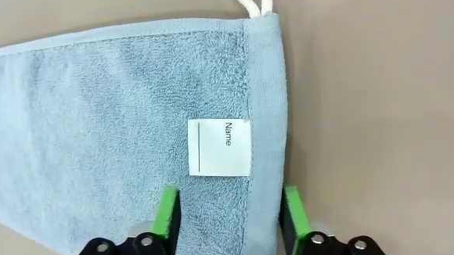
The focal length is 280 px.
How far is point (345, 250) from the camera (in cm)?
9.1
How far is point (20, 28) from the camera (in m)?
0.19
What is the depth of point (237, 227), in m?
0.15
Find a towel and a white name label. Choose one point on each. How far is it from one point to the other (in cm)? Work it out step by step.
Towel: at (81, 114), depth: about 17.7 cm
White name label: at (218, 141), depth: about 15.3 cm
Gap across the image: about 9.6 cm
Depth gap = 17.7 - 15.3 = 2.4 cm
Distance = sqrt(gap across the image^2 + depth gap^2) = sqrt(9.6^2 + 2.4^2) = 9.9 cm
